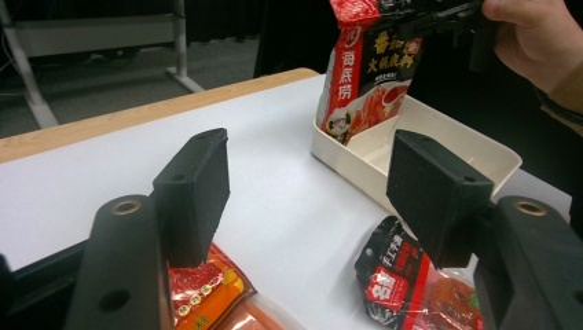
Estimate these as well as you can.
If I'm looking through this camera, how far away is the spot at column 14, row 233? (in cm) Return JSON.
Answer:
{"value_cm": 26.3}
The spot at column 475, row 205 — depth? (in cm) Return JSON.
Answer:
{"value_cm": 7.5}
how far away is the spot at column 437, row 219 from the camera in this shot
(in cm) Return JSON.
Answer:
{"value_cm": 8.2}
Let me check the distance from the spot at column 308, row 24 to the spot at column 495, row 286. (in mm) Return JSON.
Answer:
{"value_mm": 1514}
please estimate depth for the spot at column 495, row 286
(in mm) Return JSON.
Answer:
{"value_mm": 69}
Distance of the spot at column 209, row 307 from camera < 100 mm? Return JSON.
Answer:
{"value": false}
